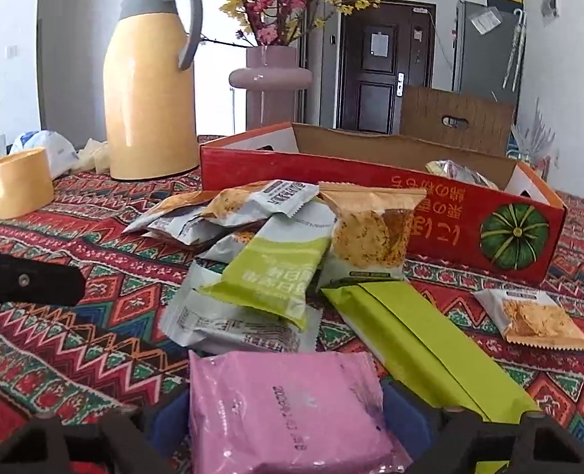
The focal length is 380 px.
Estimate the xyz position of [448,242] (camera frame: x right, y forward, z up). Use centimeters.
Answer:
(12.5, 28.7, -0.1)

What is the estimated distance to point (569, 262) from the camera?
314 mm

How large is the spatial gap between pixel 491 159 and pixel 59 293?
483 millimetres

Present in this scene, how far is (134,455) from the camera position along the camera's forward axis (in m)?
0.062

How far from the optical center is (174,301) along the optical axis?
18.2 centimetres

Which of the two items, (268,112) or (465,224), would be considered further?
(268,112)

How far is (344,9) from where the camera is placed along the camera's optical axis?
27.78 inches

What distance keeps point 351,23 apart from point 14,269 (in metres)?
5.007

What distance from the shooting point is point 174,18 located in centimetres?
45.5

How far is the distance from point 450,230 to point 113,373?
255mm

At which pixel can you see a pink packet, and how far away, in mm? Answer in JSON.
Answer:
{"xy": [286, 418], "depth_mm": 106}

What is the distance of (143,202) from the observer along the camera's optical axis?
39.6cm

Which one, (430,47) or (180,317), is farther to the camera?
(430,47)

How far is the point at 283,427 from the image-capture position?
0.338 feet

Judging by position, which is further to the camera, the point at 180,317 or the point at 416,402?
the point at 180,317

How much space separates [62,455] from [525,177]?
465 mm

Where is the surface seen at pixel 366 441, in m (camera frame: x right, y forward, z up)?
(0.024, 0.104, -0.063)

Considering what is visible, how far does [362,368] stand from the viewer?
0.436ft
